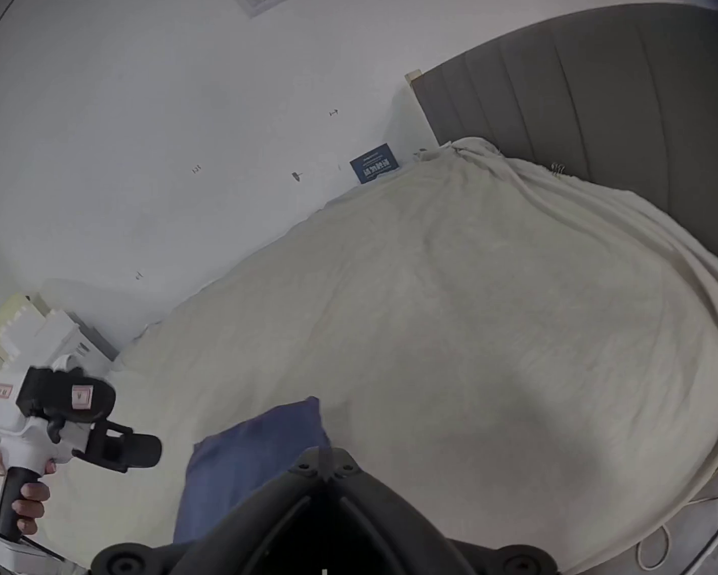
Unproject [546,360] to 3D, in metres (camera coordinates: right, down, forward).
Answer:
(0.191, 0.066, 0.246)

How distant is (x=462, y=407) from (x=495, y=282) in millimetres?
178

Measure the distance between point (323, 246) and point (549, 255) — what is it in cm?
54.4

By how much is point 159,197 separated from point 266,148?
54.6 cm

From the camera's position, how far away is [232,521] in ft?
0.165

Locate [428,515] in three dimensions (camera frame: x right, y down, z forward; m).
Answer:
(0.066, 0.191, 0.189)

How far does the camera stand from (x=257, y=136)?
1.039 m

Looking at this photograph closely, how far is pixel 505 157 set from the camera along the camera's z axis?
1.960 feet

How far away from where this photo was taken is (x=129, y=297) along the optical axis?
1266 mm

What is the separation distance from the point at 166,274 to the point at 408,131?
4.340 feet

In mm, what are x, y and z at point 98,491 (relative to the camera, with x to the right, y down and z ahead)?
(-629, 479, 370)

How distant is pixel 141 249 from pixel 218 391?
1148 mm

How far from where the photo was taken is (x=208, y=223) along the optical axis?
117.4 centimetres

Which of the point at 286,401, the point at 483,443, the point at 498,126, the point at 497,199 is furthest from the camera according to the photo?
the point at 498,126

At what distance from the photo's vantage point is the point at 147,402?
0.581 m

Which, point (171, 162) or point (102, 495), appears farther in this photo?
point (171, 162)

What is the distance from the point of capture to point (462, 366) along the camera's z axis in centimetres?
29.4

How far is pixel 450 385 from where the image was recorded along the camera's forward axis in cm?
28.3

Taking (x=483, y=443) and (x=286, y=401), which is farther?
(x=286, y=401)

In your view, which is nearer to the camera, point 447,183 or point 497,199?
point 497,199

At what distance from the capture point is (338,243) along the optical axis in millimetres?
712

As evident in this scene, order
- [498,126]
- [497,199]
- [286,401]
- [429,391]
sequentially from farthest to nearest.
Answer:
1. [498,126]
2. [497,199]
3. [286,401]
4. [429,391]

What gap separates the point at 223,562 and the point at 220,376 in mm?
542
